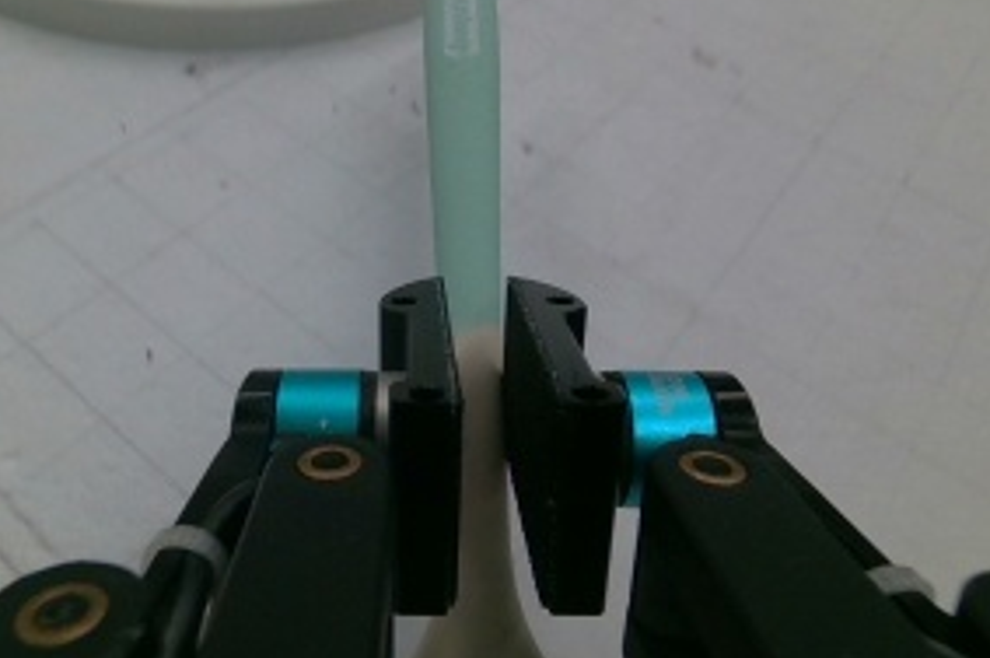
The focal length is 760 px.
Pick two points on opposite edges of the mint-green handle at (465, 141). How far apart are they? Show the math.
Actual span ~ 1.1 cm
Opposite edges: (433, 142), (499, 141)
Apparent span = sqrt((499 - 433)**2 + (142 - 141)**2) = 66 px
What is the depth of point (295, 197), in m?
0.172
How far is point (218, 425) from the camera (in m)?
0.136
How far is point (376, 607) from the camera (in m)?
0.054
